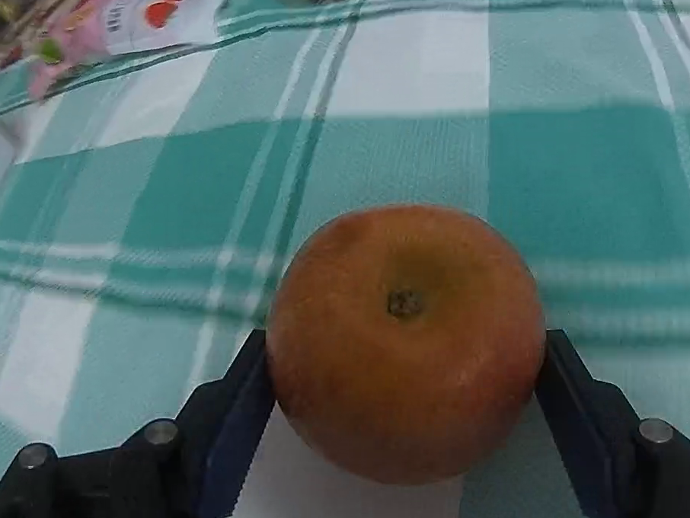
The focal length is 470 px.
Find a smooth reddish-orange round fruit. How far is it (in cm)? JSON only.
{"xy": [404, 327], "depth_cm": 8.6}
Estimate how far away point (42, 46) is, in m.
0.29
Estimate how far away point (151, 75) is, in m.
0.28
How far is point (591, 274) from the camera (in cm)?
13.8
